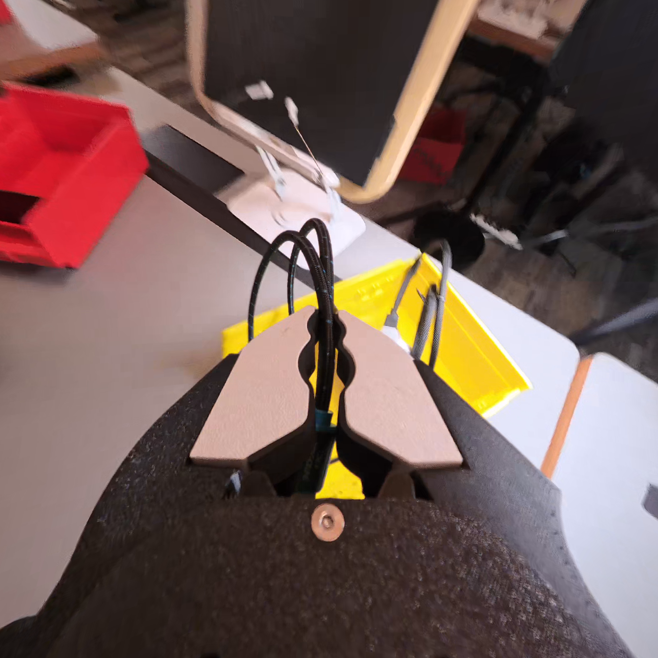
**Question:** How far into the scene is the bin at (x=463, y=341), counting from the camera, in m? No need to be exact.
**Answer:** 0.36 m

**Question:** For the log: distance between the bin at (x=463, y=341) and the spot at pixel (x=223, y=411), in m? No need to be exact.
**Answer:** 0.36 m

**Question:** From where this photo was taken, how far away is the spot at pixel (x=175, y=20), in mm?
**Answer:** 2378 mm

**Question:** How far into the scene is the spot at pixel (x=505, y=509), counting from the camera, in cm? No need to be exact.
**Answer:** 6 cm

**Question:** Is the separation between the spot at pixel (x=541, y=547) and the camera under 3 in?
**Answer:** Yep

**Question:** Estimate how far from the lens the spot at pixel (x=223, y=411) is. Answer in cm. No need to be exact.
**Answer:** 7 cm

